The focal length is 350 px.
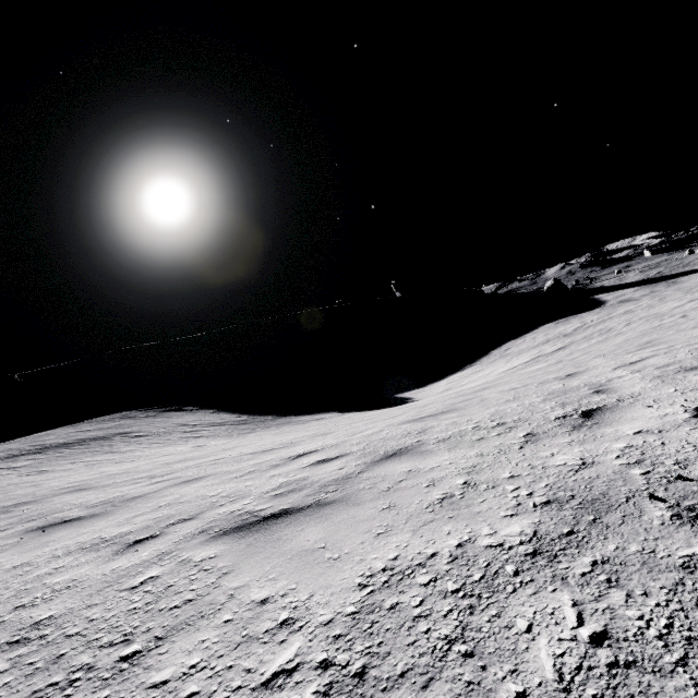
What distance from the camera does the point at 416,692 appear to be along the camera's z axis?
43.7 inches

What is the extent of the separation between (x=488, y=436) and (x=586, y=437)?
105cm

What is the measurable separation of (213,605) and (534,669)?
1.58m

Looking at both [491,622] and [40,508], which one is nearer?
[491,622]

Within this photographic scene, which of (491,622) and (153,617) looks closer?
(491,622)

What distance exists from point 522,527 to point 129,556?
311 centimetres

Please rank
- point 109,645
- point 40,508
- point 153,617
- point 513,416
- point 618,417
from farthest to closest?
point 40,508 > point 513,416 > point 618,417 > point 153,617 > point 109,645

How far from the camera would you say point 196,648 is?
5.17 ft

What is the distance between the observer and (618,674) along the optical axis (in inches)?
39.7

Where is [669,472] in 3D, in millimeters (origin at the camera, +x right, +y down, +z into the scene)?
(1899, 734, 2070)

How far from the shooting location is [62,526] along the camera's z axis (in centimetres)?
486

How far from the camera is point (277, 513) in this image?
3.12 metres

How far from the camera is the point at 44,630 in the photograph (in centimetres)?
207

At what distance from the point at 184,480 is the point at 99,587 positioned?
4.23 metres

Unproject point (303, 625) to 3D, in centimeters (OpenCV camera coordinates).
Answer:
(-20, 123, 155)

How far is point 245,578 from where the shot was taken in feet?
6.84

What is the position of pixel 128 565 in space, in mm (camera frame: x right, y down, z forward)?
(-1749, 1714, 2764)

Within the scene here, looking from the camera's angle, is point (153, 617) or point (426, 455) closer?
point (153, 617)

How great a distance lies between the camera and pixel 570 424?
357 cm

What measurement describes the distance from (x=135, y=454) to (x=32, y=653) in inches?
695

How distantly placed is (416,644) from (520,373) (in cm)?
1422

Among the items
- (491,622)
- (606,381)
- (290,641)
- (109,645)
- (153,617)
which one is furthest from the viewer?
(606,381)

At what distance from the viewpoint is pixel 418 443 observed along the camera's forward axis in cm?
452
